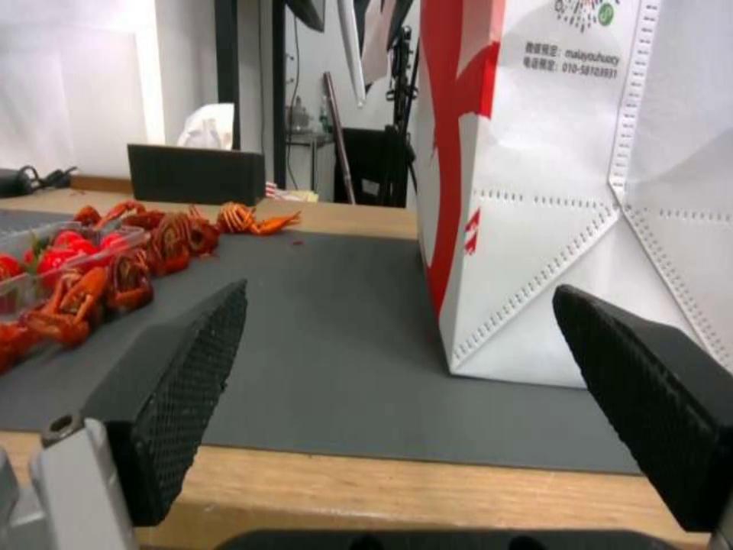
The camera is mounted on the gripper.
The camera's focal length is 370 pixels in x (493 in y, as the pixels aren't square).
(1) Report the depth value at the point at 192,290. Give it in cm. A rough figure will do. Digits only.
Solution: 36
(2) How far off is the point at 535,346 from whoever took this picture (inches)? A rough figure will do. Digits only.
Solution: 10
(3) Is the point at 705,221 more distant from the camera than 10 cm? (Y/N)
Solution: Y.
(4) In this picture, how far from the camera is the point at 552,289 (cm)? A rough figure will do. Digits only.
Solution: 24
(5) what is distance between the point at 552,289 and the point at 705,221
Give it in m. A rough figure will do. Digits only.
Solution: 0.09
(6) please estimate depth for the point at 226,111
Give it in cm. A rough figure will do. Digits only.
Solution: 73
